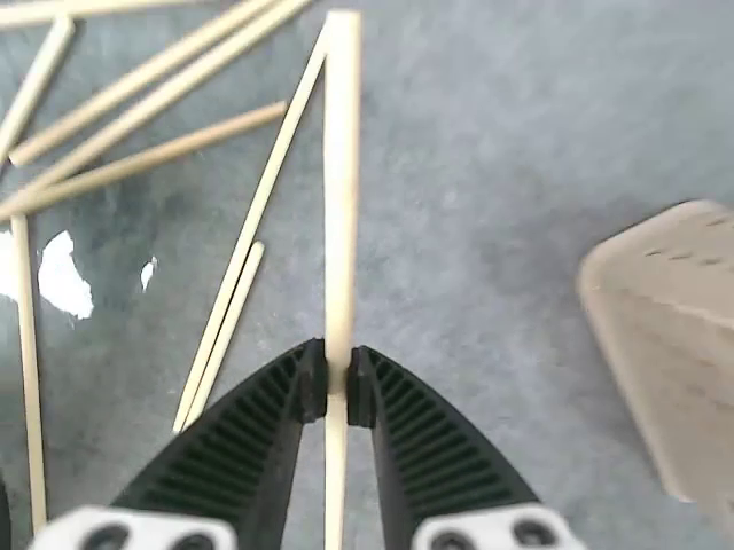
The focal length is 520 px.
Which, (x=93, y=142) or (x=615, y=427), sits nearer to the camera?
(x=93, y=142)

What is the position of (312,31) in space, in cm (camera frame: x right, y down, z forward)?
(-2.8, -10.3, 21.8)

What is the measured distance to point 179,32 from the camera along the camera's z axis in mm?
216

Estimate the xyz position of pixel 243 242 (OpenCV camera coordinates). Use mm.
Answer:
(-61, -15, 233)

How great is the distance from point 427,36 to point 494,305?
123 millimetres

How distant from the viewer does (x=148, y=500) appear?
0.076m

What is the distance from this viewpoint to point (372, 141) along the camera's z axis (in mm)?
228

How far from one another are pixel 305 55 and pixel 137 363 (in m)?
0.158

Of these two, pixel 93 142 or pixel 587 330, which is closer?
pixel 93 142

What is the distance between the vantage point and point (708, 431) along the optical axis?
7.38 inches

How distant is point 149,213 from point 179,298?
1.57 inches

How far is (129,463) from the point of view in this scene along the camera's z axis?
24.8 cm

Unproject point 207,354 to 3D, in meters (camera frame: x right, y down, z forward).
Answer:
(-0.080, 0.037, 0.241)

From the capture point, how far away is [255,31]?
0.216 metres

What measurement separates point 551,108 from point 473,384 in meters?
0.132

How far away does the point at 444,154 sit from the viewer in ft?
0.756

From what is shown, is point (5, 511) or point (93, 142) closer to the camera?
point (93, 142)

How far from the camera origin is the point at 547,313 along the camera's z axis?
0.807 feet

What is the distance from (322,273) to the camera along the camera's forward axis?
238 mm

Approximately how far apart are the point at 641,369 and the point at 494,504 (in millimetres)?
174

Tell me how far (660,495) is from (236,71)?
0.288m
